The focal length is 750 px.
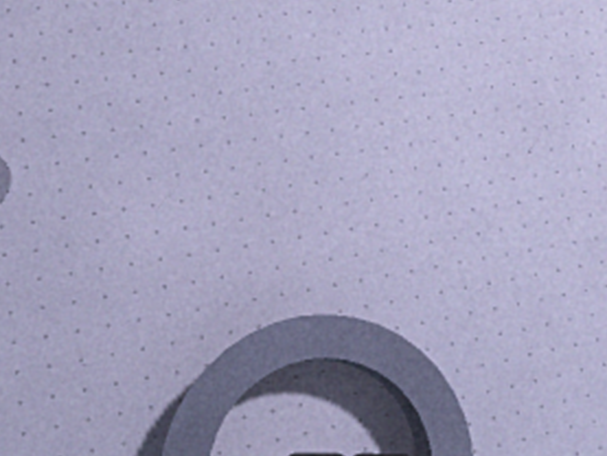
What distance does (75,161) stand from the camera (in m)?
0.293

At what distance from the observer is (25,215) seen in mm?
287

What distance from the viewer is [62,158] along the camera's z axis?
0.292m

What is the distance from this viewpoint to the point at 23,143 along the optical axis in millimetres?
292

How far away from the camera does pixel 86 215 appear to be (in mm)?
289

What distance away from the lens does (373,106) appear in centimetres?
30.9
